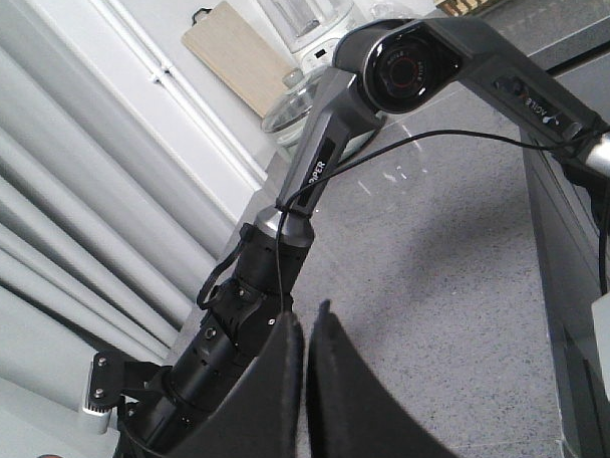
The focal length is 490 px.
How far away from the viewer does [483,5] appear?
1072 mm

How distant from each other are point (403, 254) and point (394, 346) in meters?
0.14

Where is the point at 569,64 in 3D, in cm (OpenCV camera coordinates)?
(43.8, -27.2, 80.9)

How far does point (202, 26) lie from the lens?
46.27 inches

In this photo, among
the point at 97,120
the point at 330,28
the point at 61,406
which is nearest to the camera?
the point at 61,406

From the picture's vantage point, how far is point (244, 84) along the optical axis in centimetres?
119.6

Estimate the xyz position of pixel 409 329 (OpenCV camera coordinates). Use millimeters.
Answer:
(117, 112, 554)

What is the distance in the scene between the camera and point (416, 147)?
839 millimetres

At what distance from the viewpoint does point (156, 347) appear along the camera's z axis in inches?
33.65

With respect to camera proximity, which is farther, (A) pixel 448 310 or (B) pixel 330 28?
(B) pixel 330 28

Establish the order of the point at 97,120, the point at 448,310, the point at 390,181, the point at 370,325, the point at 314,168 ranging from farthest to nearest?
1. the point at 97,120
2. the point at 390,181
3. the point at 370,325
4. the point at 448,310
5. the point at 314,168

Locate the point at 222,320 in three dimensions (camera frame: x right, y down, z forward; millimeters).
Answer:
(-73, 81, 440)

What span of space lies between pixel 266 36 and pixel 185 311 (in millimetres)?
846

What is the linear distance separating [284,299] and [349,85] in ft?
0.64

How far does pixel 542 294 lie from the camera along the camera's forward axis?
476 millimetres

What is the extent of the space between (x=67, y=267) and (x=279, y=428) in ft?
2.65

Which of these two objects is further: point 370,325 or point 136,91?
point 136,91

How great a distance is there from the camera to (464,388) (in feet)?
1.51

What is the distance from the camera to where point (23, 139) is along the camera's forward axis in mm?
788

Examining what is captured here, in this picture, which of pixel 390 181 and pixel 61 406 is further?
pixel 390 181

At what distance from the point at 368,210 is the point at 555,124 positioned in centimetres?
38.0

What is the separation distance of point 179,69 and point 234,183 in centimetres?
27.6

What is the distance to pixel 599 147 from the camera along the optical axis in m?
0.44
